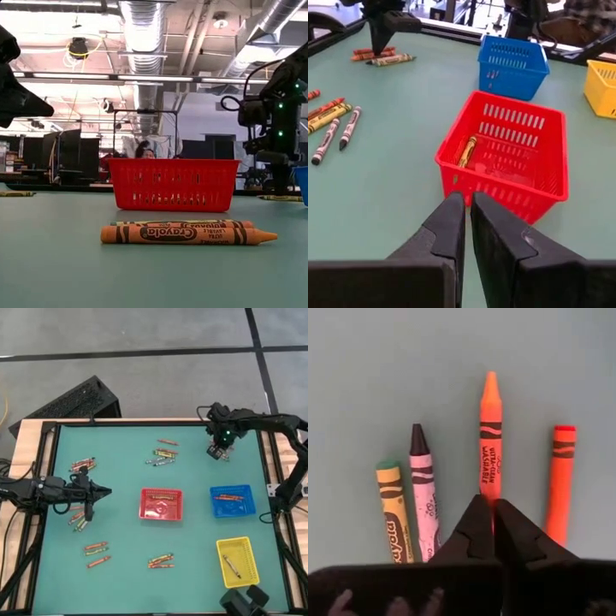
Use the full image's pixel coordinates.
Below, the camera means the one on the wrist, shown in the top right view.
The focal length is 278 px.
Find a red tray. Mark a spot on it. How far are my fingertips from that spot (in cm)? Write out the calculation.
Where the fingertips would meet: pixel (467, 204), depth ~ 11.0 cm
Red tray: pixel (508, 185), depth ~ 23.1 cm
Ahead = object depth - fingertip depth = 23.1 - 11.0 = 12.1 cm
Right of the fingertips ~ 4.6 cm
Down from the fingertips ~ 0.5 cm
Straight-line distance = sqrt(ahead**2 + right**2 + down**2) = sqrt(12.1**2 + 4.6**2 + 0.5**2) = 13.0 cm
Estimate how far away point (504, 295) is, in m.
0.07
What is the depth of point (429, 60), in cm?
57.5
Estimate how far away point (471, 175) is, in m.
0.24
